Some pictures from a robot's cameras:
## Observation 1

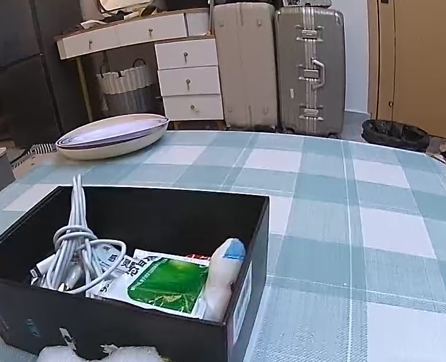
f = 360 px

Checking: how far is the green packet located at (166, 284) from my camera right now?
~19.7 cm
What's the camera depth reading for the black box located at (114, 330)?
~15.8 cm
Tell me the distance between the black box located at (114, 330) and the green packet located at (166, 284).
~4.6 cm
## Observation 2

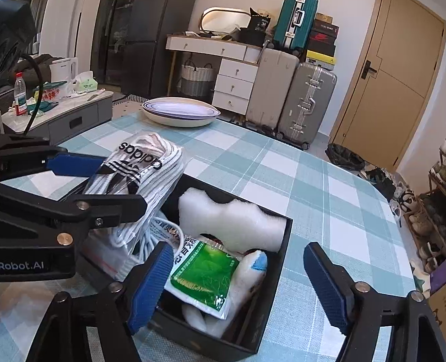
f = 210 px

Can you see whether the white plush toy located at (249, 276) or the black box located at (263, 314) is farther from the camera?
The white plush toy
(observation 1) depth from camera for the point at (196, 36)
~182.4 cm
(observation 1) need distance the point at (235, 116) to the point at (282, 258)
~172.2 cm
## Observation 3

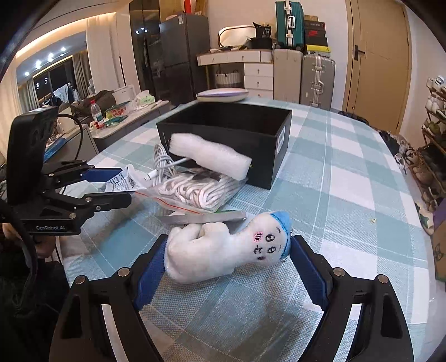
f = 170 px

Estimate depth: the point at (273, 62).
~139.0 cm
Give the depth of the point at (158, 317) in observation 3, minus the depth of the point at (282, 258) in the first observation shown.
-18.8 cm
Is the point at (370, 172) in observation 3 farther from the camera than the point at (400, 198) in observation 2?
No
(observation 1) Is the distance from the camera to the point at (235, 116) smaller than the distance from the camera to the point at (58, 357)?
No
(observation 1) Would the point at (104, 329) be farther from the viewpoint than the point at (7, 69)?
No
